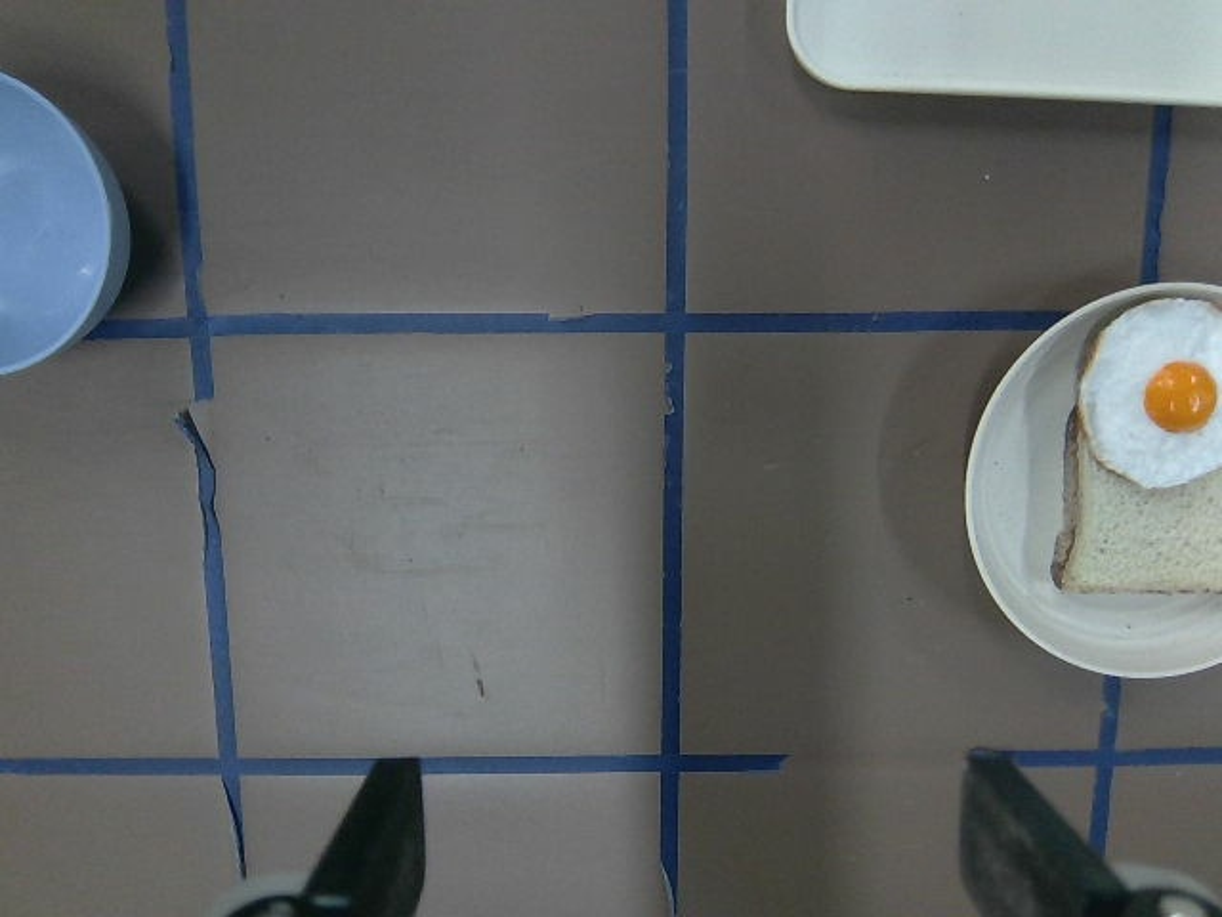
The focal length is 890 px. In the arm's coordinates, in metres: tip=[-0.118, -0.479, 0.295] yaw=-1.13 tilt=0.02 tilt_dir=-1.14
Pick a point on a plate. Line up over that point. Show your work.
Plate: pixel (1114, 635)
Where the gripper would land: (634, 506)
Offset right in the picture ≈ 0.252 m
Offset up in the picture ≈ -0.073 m
Picture right, in the arm's axes = (cos(yaw), sin(yaw)) = (cos(-1.13), sin(-1.13)) = (0.427, -0.904)
Picture up, in the arm's axes = (-sin(yaw), cos(yaw)) = (0.904, 0.427)
Move = offset right × picture right + offset up × picture up = 0.252 × (0.427, -0.904) + (-0.073) × (0.904, 0.427) = (0.042, -0.259) m
Goal = tip + move = (-0.118, -0.479) + (0.042, -0.259) = (-0.076, -0.738) m
Distance to move = √(0.042² + (-0.259)²) = 0.262 m
Lined up already (within 0.02 m)? 0.262 ≥ 0.02, so no
